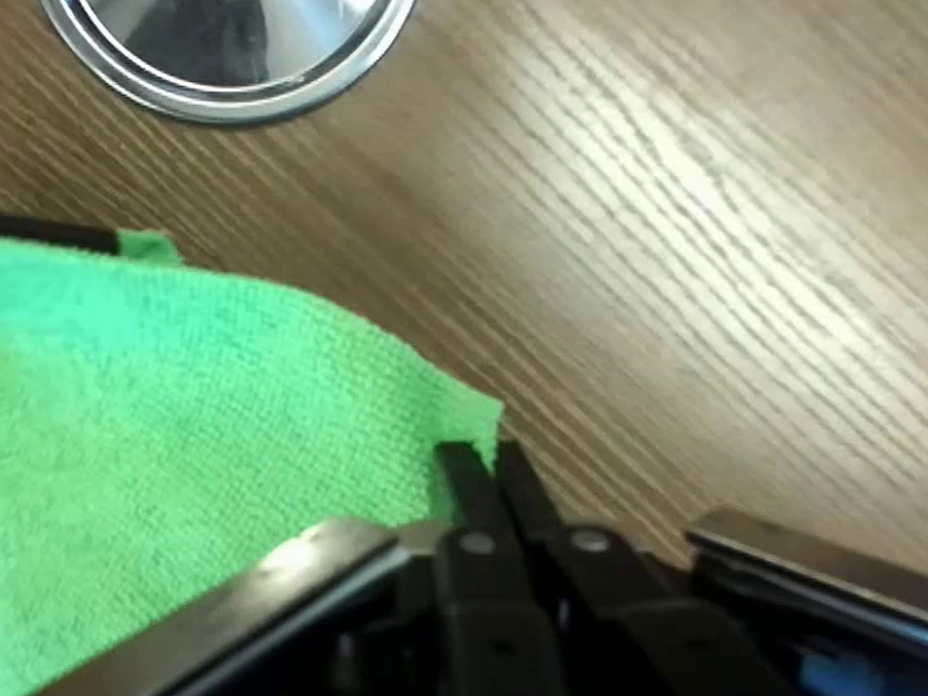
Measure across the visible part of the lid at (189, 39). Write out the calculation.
Real span ≈ 8.6 cm
Opposite edges: (64, 39), (393, 39)
Apparent span = 393 − 64 = 329 px
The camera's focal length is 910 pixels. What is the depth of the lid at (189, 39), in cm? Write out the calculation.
Depth = focal length × real span ÷ apparent span = 910 × 8.6 ÷ 329 = 23.8 cm
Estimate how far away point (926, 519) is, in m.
0.26
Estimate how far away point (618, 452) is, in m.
0.26
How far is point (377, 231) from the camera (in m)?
0.25
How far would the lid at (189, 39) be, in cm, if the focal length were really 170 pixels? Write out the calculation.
Depth = focal length × real span ÷ apparent span = 170 × 8.6 ÷ 329 = 4.4 cm
